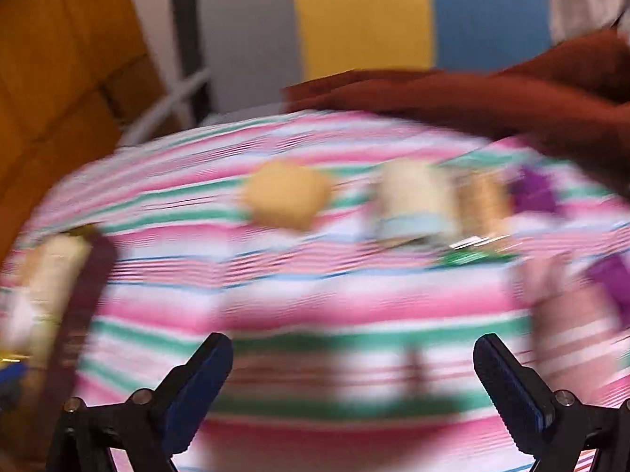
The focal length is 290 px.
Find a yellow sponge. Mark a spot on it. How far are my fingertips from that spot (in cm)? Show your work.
Where the fingertips would meet: pixel (354, 330), depth ≈ 12.9 cm
Yellow sponge: pixel (283, 197), depth ≈ 20.8 cm
Forward = object depth − fingertip depth = 20.8 − 12.9 = 7.9 cm
Right of the fingertips ≈ -5.2 cm
Down from the fingertips ≈ -7.5 cm
Total distance = √(forward² + right² + down²) = √(7.9² + (-5.2)² + (-7.5)²) = 12.1 cm
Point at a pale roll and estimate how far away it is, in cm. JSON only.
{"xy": [414, 202], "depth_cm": 18.9}
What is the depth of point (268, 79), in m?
0.778
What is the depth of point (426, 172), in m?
0.201
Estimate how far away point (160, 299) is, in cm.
20.9
